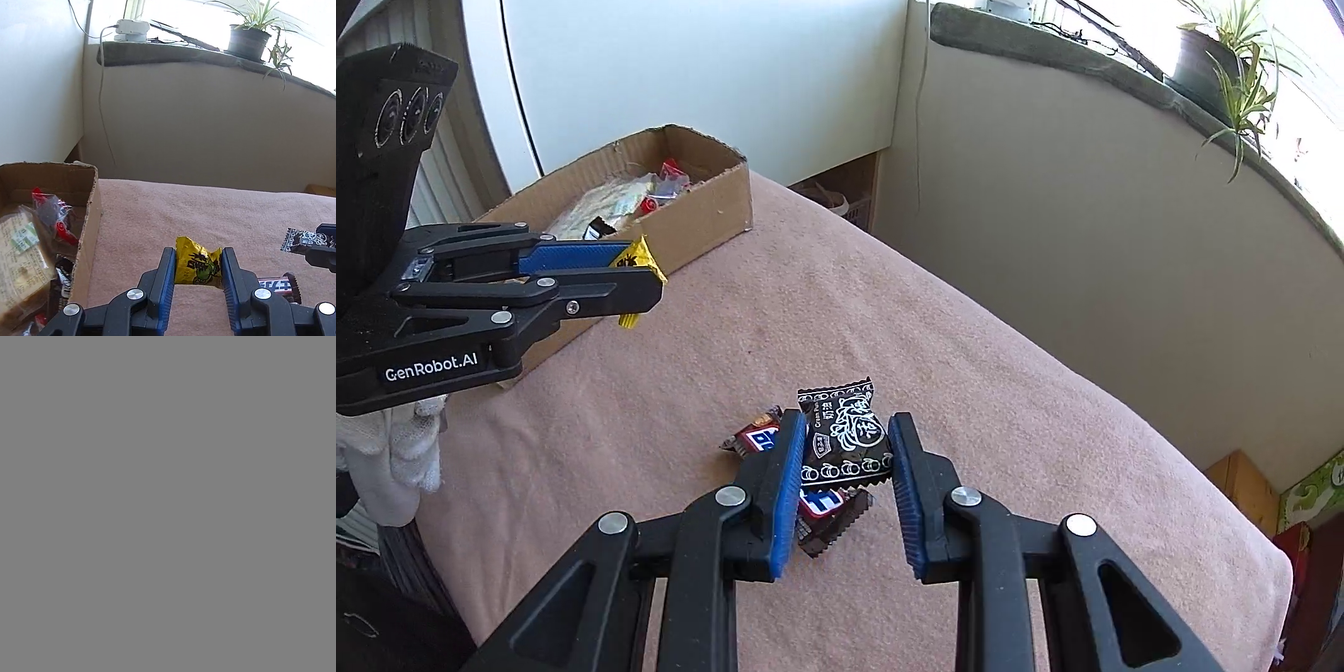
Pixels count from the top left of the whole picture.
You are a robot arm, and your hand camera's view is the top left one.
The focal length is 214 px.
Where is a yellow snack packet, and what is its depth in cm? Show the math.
Location: (197, 262)
Endpoints: (198, 285), (199, 244)
Size in the image = √((199 - 198)² + (285 - 244)²) = 41 px
True size ≈ 2.4 cm
Distance = focal length × true size / size in the image = 214 × 2.4 / 41 = 12.5 cm
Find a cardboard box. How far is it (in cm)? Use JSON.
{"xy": [88, 211], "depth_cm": 16.6}
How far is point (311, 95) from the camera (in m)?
0.622
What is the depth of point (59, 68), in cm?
36.3
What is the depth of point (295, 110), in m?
0.658
